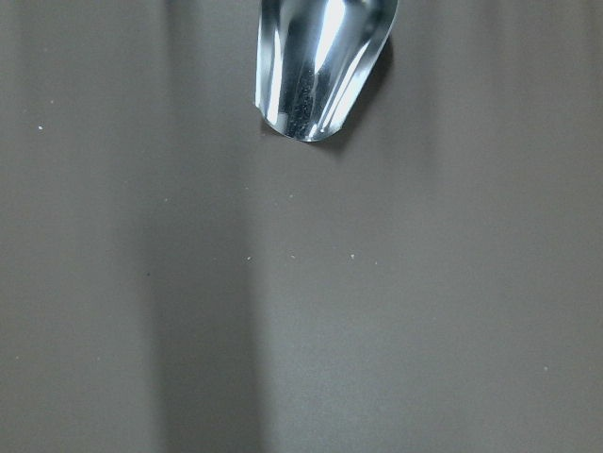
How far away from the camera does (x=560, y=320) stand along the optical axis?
34.7 centimetres

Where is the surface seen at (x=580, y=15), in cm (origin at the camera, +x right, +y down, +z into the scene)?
(21.7, -16.3, 33.8)

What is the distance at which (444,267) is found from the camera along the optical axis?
349 millimetres

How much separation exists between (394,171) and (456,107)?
0.070m

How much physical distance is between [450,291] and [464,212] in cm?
6.4

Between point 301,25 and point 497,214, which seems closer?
point 301,25

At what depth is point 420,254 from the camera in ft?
1.146

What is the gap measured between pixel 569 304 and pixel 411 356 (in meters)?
0.132

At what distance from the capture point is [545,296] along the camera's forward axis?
0.347 m

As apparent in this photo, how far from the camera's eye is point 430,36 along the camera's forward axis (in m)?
0.343

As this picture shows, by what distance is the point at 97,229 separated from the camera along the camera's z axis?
1.173 feet

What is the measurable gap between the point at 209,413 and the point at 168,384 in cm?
4.2

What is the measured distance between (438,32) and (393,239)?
166 mm

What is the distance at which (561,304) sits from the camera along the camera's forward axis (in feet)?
1.138

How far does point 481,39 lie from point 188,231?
0.278 meters

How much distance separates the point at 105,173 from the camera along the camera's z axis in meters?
0.356

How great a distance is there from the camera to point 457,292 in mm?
349

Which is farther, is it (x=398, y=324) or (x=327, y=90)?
(x=398, y=324)

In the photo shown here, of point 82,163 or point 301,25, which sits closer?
point 301,25

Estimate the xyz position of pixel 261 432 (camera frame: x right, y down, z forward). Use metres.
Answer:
(-0.034, 0.171, 0.359)

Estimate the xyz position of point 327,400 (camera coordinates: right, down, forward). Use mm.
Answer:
(20, 143, 356)
